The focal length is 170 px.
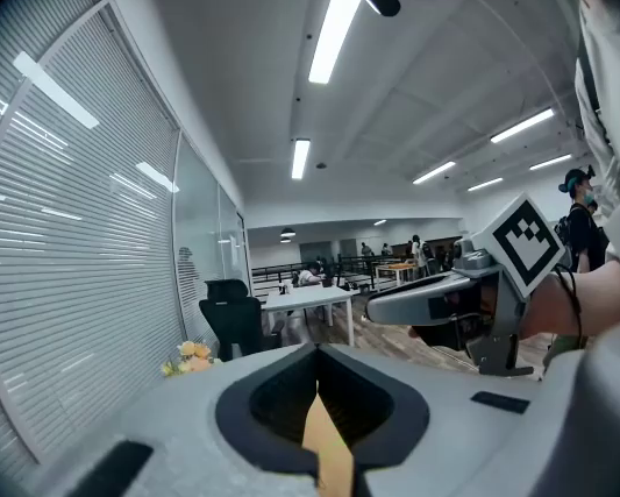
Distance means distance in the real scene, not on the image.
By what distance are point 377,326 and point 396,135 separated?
12.498ft

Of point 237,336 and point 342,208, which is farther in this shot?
point 342,208

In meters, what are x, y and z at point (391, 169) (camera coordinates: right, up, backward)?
(2.312, 2.298, -4.548)

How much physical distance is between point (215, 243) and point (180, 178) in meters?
0.950

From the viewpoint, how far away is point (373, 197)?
4639 mm

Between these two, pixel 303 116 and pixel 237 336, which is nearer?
pixel 237 336

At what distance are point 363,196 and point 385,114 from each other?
2.225m

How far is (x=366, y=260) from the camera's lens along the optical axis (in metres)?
4.748

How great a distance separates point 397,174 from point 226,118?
457.9cm

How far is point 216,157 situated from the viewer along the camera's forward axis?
6.866 ft

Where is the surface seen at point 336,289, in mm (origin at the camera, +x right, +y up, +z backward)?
(365, -557, -2336)

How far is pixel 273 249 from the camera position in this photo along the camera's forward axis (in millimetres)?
4816

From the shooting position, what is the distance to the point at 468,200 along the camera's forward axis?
16.413 feet

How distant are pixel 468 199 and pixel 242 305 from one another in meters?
7.681

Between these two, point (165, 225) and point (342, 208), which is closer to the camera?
point (165, 225)

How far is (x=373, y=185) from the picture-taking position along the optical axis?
4638mm

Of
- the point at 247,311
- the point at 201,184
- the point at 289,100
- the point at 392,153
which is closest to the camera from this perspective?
the point at 247,311

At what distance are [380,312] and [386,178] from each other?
5409 mm

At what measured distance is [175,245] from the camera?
3.469ft

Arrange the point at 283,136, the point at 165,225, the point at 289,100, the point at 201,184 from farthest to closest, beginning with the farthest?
the point at 283,136, the point at 289,100, the point at 201,184, the point at 165,225

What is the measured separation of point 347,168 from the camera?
451.0 cm

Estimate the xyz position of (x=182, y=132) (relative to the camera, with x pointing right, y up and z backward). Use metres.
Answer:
(-1.037, 0.954, -1.111)

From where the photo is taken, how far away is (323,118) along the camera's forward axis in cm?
272.8
